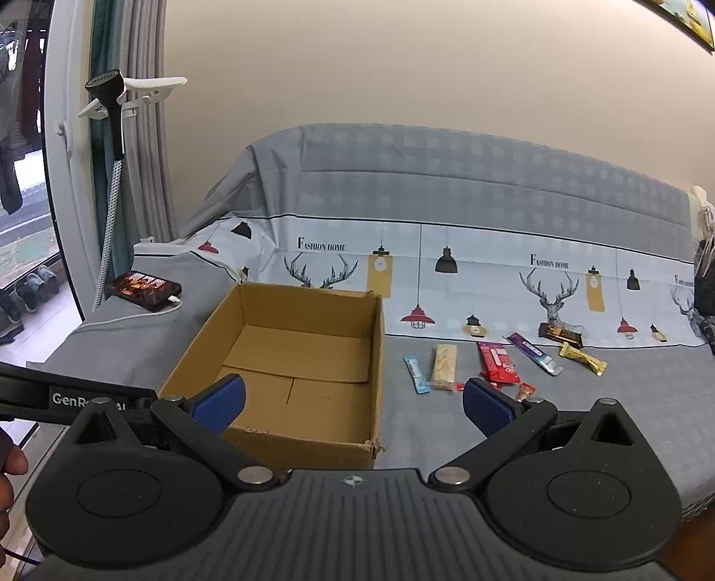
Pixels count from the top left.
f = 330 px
Prompt: What's the range from the camera to the spot at (541, 430) in centimetres? Answer in a sentence.
Response: Its depth is about 7.2cm.

Prompt: What's the distance to the spot at (299, 70) from the camera position in centimetres? Answer in a sentence.
Response: It's 83.4cm away.

Prompt: Estimate the distance between the camera and the spot at (279, 184). Report lengths in centimetres. Tell me briefly.
Response: Looks like 82.1cm.

Prompt: Give the depth of the spot at (274, 24) relative to the camera. Report lengths in centimetres. Tell me briefly.
Response: Around 76.3cm.

